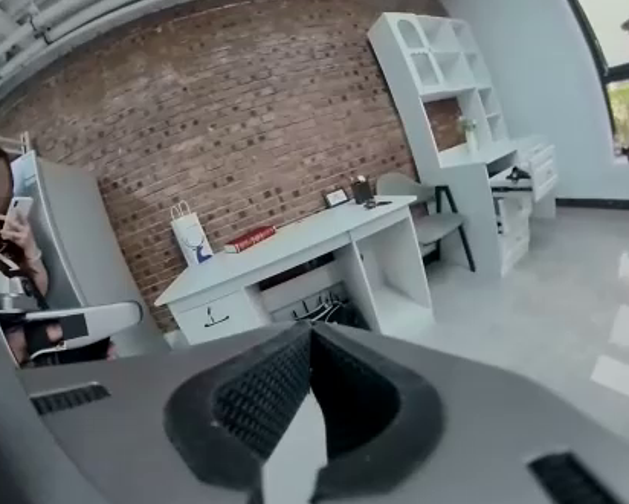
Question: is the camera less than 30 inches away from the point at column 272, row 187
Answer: No

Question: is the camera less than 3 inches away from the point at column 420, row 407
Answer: Yes

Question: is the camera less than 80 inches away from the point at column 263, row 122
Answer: Yes

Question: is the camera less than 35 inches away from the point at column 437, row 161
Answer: No

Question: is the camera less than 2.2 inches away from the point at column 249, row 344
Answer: No

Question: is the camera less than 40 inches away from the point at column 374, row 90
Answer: No

